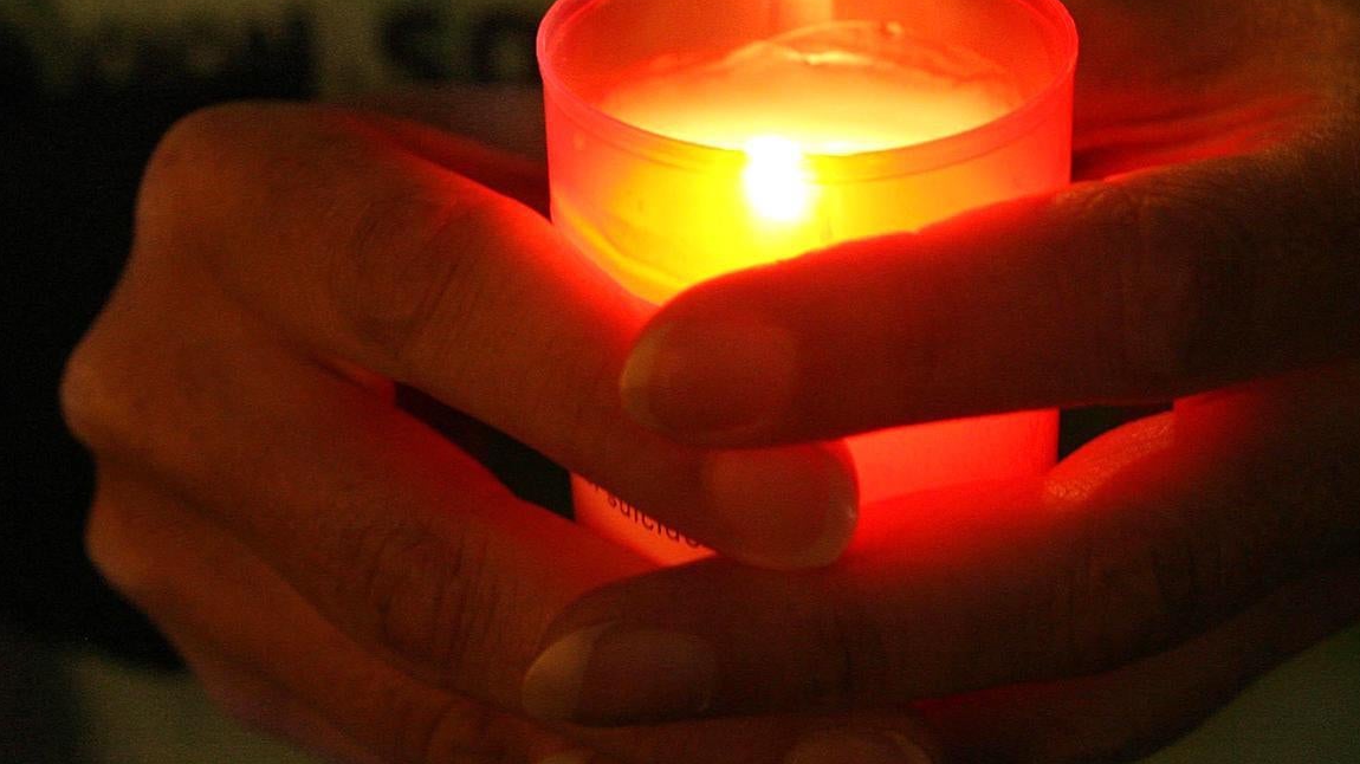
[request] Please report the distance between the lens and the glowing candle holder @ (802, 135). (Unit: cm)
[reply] 32.1
